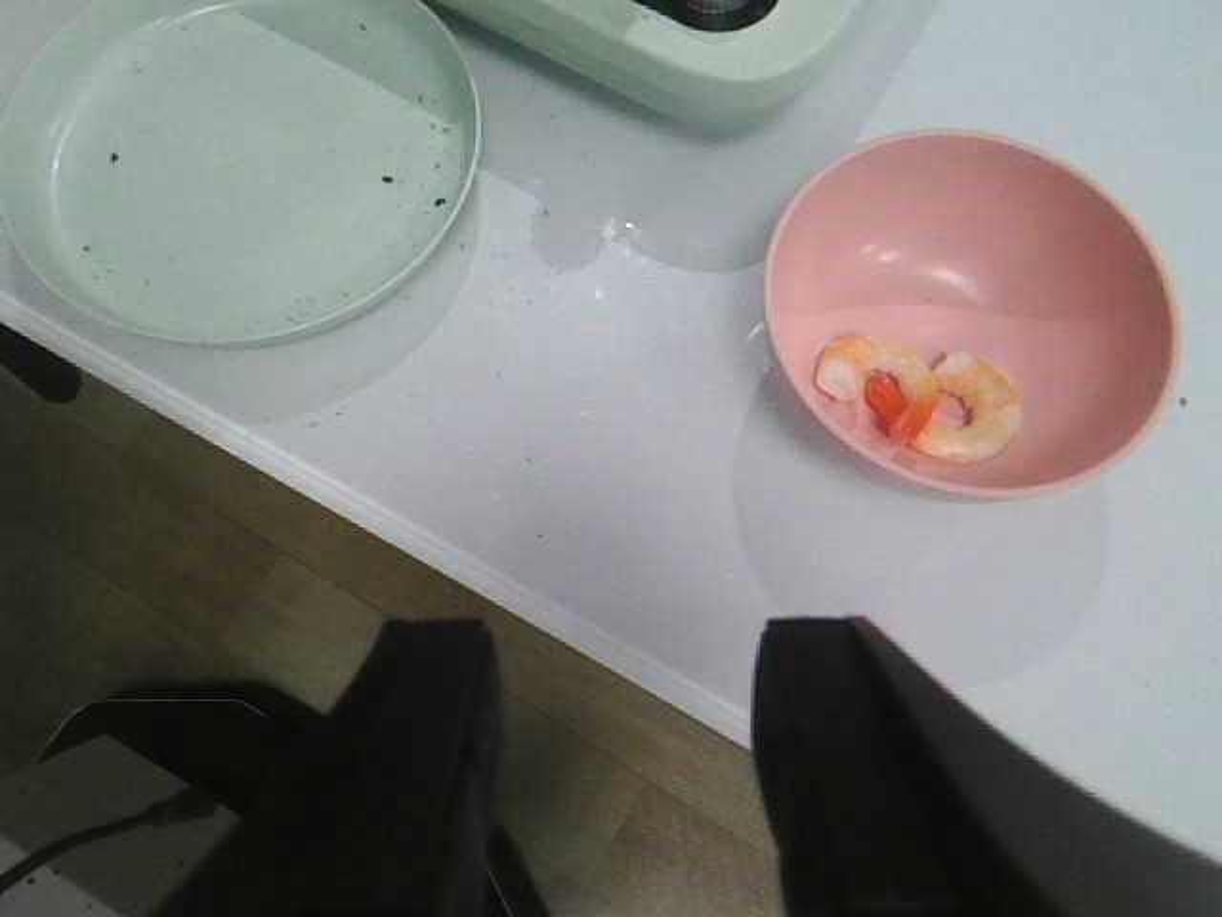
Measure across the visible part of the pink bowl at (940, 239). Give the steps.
Actual size ~ 13.4 cm
Endpoints: (770, 246), (1172, 380)
Size in pixels = sqrt((1172 - 770)**2 + (380 - 246)**2) = 424 px
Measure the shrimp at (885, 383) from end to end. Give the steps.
Actual size ~ 4.4 cm
Endpoints: (828, 346), (932, 414)
Size in pixels = sqrt((932 - 828)**2 + (414 - 346)**2) = 124 px
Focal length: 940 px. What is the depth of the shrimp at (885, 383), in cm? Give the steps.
Depth = focal length * actual size / size in pixels = 940 * 4.4 / 124 = 33.4 cm
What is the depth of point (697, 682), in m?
0.323
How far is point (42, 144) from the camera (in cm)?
37.9
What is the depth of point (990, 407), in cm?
34.3
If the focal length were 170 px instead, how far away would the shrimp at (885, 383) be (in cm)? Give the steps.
Depth = focal length * actual size / size in pixels = 170 * 4.4 / 124 = 6.0 cm
